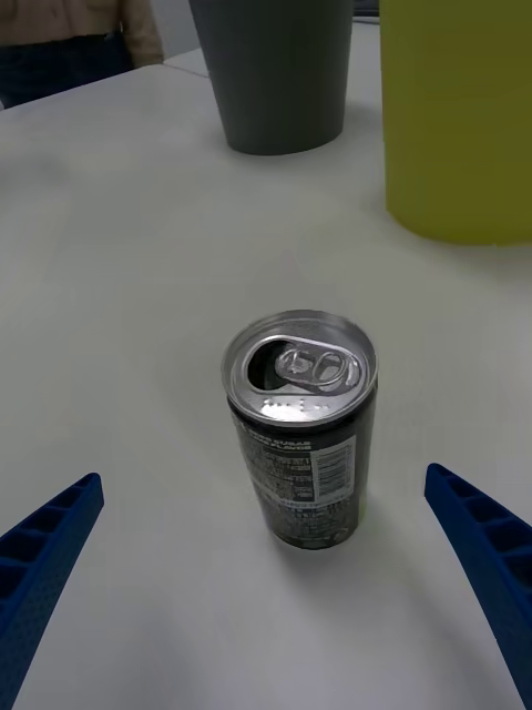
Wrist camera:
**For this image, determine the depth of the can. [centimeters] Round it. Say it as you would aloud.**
thirteen centimetres

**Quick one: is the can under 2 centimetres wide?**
no

